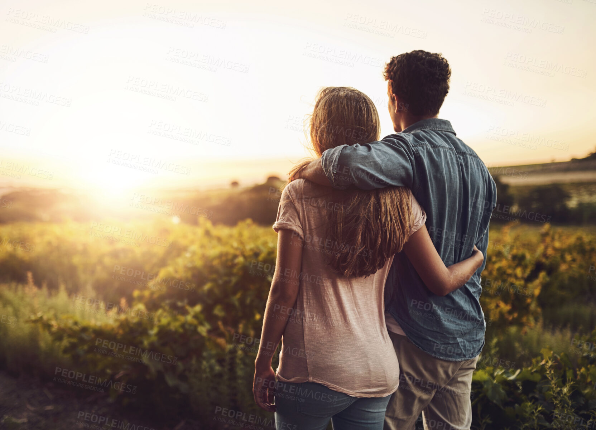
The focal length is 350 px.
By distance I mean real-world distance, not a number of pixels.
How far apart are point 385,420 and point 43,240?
5013 mm

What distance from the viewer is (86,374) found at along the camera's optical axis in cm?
312

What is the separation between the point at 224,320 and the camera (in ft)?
9.51

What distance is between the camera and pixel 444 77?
1.49 meters

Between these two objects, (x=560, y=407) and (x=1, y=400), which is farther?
(x=1, y=400)

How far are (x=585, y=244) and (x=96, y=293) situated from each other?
596 cm

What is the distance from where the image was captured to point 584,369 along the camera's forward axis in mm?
2352

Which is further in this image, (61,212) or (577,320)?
(61,212)

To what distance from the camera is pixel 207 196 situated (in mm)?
5289

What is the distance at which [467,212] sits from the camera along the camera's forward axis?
148cm

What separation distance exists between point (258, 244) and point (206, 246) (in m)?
0.49

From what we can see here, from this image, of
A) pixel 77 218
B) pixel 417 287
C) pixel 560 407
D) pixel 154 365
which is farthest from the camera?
pixel 77 218

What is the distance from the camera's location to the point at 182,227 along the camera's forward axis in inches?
160

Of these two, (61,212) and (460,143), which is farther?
(61,212)

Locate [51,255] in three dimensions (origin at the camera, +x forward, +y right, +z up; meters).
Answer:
(4.66, -3.25, -0.53)

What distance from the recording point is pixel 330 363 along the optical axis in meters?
1.27

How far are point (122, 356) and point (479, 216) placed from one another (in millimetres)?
2755

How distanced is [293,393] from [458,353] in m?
0.75

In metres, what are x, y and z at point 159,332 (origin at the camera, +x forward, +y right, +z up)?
(2.76, -1.08, -0.92)

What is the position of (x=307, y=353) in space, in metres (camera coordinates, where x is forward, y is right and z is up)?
(1.27, 0.03, -0.50)

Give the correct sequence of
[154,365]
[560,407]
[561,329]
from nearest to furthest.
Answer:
1. [560,407]
2. [154,365]
3. [561,329]

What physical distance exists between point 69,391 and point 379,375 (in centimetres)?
326

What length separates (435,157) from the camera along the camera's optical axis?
139 centimetres
